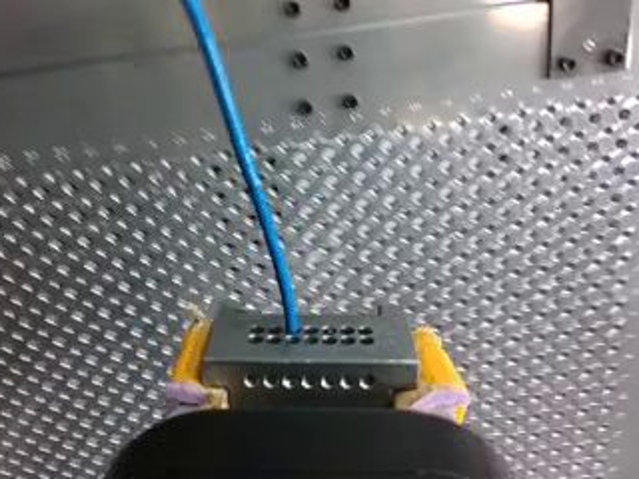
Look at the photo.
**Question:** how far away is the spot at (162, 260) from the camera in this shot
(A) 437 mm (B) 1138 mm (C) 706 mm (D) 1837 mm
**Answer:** A

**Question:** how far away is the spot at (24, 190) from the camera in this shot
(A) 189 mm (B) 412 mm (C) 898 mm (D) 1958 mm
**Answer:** B

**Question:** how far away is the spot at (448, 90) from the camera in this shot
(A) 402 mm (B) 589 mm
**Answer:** A

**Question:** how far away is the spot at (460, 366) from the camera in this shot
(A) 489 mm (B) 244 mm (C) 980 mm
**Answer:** A

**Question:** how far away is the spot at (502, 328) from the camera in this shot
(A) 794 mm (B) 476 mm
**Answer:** B

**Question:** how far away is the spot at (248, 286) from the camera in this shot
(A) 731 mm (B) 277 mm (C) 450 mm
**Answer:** C

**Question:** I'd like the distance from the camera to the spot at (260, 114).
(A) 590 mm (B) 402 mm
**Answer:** B

